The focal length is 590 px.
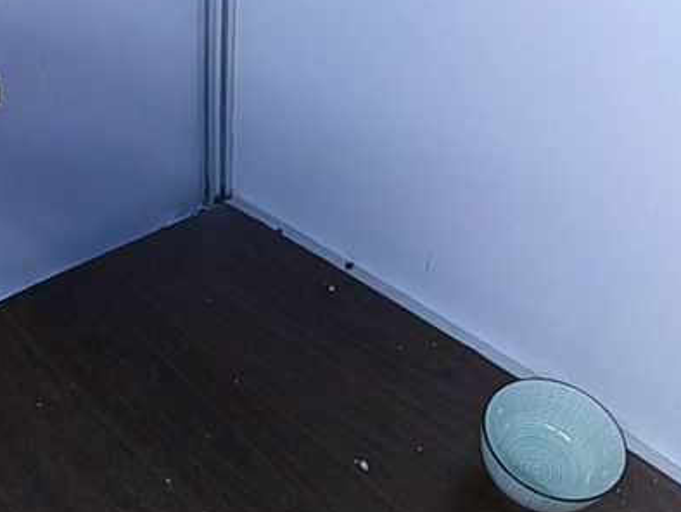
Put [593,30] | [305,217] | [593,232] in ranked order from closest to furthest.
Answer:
[593,30] → [593,232] → [305,217]

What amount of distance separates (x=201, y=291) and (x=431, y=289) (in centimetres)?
23.0

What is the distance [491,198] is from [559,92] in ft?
0.383

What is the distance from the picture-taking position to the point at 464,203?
53.4 cm

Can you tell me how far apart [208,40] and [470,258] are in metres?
0.382

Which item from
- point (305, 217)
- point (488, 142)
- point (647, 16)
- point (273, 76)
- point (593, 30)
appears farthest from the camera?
point (305, 217)

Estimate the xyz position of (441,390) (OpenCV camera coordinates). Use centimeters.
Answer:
(8.7, 11.3, 48.8)

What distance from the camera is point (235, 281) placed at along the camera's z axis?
582 millimetres

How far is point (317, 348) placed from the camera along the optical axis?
514 millimetres

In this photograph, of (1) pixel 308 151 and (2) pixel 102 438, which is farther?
(1) pixel 308 151

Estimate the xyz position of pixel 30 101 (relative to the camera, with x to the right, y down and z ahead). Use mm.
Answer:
(-300, -159, 509)

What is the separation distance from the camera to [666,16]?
359 millimetres

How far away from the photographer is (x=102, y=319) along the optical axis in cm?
50.7

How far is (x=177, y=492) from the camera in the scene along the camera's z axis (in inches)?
14.57

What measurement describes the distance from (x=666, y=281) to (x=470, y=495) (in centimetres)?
22.9

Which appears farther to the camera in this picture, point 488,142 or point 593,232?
point 488,142

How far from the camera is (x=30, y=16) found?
46.9 cm

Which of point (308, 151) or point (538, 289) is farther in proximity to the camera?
point (308, 151)

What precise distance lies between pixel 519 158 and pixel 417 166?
107mm

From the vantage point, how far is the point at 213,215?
68.0cm

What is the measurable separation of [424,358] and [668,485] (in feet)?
0.814

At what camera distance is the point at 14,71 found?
482mm

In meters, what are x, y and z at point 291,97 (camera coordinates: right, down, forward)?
(-0.052, -0.174, 0.627)
